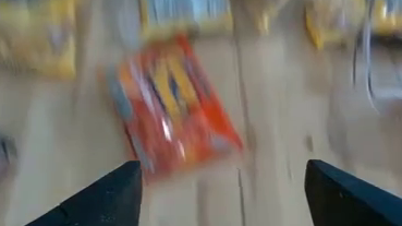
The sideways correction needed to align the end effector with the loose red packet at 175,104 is 3.5 centimetres left.
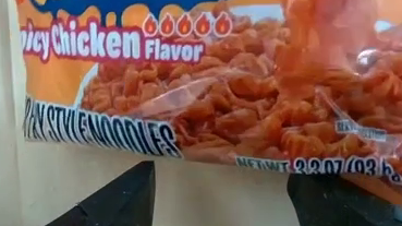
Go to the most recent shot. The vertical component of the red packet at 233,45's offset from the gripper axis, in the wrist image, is 4.3 centimetres up.
